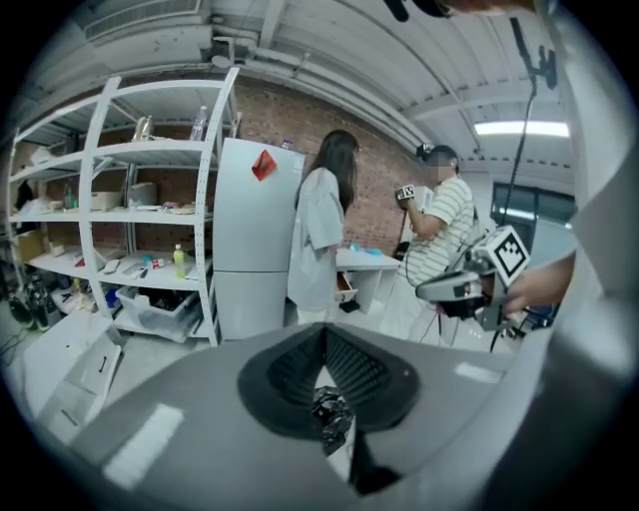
Prompt: Given the point at (224, 273) and the point at (311, 237), return the one closer to the camera.
Response: The point at (311, 237).

Prompt: Given the point at (223, 134) and the point at (293, 277), return the one closer to the camera.
Response: The point at (293, 277).

Prompt: Given the fridge located at (255, 241) and the point at (382, 302), return the one closer to the camera.
Response: The fridge located at (255, 241).

